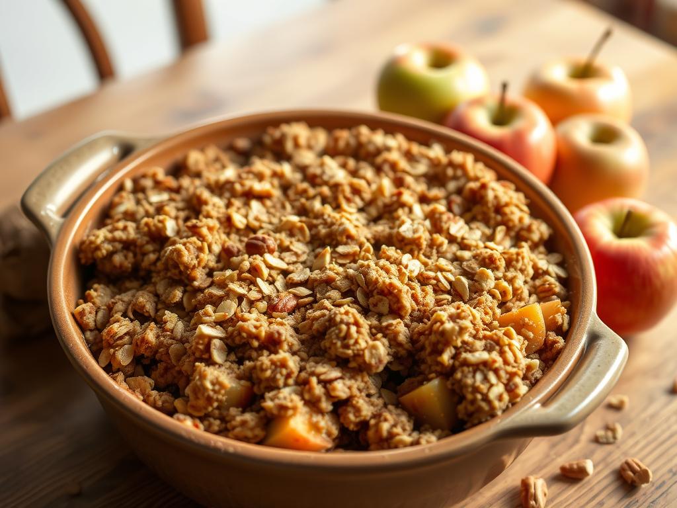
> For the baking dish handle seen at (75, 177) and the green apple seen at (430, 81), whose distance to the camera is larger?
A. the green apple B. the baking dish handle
A
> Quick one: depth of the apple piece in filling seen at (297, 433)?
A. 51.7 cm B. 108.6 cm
A
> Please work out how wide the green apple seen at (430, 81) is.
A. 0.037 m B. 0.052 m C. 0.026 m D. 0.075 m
D
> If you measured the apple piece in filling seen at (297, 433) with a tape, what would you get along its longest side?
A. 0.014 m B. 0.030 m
B
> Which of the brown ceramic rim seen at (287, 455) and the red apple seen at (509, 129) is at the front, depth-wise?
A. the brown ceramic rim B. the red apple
A
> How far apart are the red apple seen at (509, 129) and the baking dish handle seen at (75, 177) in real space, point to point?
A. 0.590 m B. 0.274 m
B
